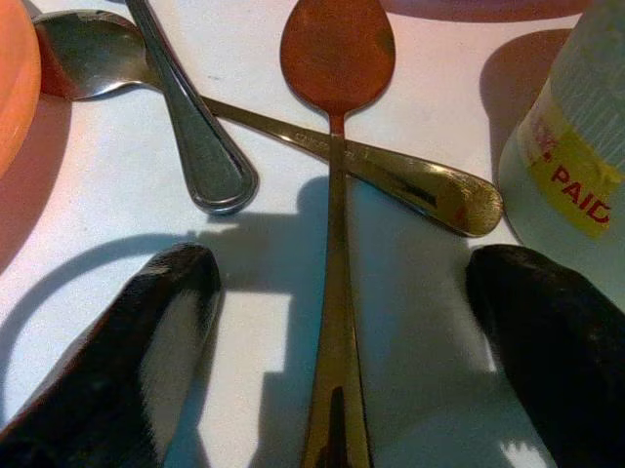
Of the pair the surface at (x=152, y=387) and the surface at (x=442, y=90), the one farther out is the surface at (x=442, y=90).
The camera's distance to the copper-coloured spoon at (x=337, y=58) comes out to 5.2 in.
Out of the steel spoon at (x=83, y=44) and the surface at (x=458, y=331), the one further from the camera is the steel spoon at (x=83, y=44).
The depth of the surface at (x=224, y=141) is 4.7 in.
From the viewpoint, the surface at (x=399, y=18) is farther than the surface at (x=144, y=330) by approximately 3.4 in.
